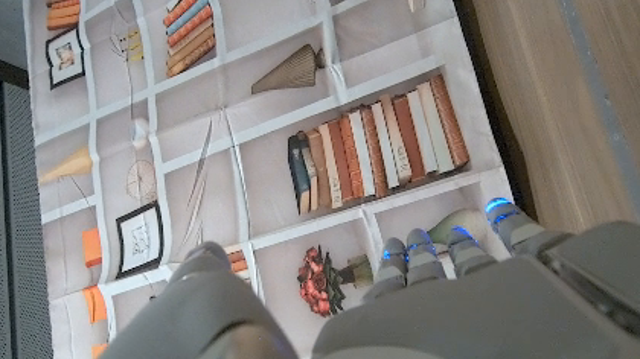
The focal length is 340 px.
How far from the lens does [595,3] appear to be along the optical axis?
0.212 metres

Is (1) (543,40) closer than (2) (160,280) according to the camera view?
Yes

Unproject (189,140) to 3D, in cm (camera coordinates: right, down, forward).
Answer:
(-22.6, -6.1, 60.7)

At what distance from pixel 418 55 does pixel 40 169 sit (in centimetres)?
75.6

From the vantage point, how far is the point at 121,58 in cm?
69.4

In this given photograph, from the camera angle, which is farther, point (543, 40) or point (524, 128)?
point (524, 128)

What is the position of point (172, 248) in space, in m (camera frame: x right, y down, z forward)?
(-0.247, 0.109, 0.580)

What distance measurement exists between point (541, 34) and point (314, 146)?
319 mm

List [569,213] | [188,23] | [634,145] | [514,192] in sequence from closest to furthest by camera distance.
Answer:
[634,145]
[569,213]
[514,192]
[188,23]

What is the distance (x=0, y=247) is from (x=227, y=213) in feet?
3.631

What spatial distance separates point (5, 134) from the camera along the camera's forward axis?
1308 millimetres

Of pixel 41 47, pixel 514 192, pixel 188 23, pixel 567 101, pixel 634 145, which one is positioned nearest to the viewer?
pixel 634 145

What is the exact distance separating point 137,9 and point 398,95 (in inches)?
21.23

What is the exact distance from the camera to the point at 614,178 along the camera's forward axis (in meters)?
0.233

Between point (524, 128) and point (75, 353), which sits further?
point (75, 353)

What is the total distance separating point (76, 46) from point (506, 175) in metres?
0.836

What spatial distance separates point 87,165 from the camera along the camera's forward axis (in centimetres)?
67.5

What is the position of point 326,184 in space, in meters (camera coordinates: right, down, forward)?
(0.012, 0.008, 0.508)

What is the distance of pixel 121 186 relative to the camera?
0.640 m

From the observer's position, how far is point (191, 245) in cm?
56.9

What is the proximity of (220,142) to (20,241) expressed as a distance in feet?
3.646

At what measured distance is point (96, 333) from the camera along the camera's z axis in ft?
1.989

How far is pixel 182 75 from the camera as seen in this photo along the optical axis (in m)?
0.643
